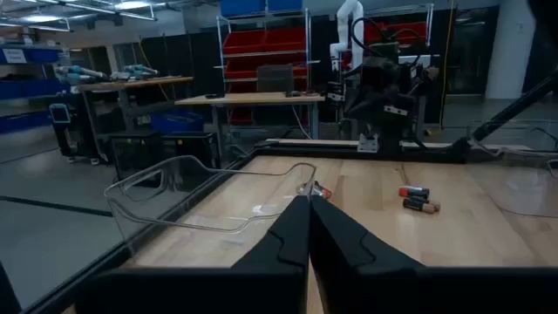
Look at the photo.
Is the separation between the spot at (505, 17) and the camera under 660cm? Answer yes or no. Yes
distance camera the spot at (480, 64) Estimated at 437cm.
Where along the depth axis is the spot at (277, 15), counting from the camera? Maybe 357cm.
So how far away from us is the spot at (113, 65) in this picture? About 476cm from the camera.
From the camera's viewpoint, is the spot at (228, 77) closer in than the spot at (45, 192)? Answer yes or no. No
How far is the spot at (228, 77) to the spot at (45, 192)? My estimate is 239cm.
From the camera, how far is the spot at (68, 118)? It's about 336cm away.
